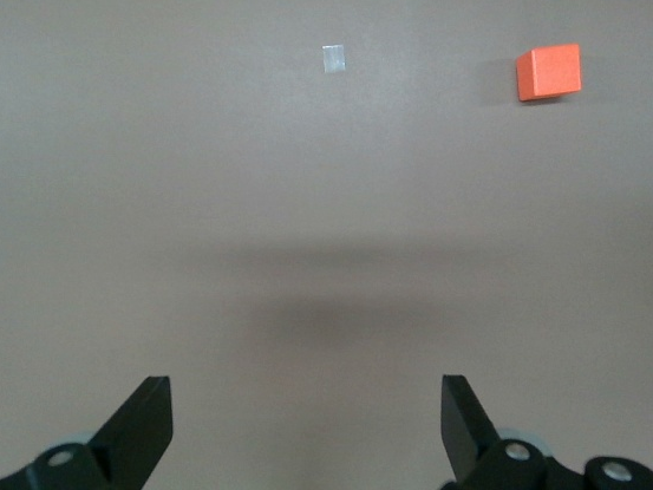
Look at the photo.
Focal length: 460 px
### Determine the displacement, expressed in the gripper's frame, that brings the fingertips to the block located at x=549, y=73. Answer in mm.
right: 236, up: 180 and forward: 336

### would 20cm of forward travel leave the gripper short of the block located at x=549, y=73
yes

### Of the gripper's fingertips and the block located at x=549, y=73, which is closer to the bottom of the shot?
the gripper's fingertips

